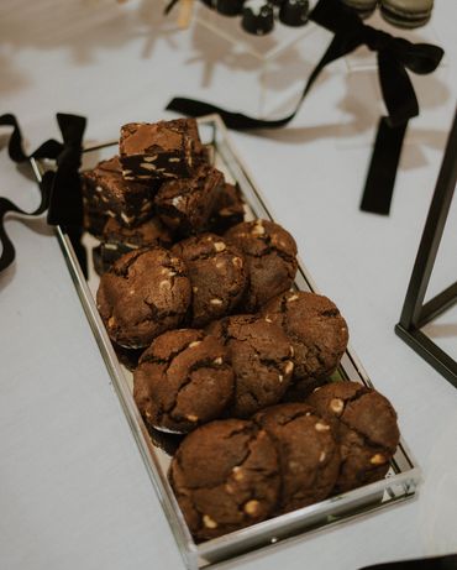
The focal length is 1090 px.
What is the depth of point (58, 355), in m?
0.81
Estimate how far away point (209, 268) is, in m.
0.75
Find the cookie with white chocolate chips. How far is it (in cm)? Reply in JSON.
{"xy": [225, 477], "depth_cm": 65.0}
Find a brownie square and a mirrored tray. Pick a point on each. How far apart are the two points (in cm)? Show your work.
Brownie square: at (159, 150), depth ≈ 76.3 cm
Mirrored tray: at (162, 460), depth ≈ 70.6 cm
Gap across the image ≈ 20.8 cm
Depth gap = 76.3 − 70.6 = 5.7 cm
Total distance = √(gap across the image² + depth gap²) = √(20.8² + 5.7²) = 21.6 cm
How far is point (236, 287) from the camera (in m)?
0.74
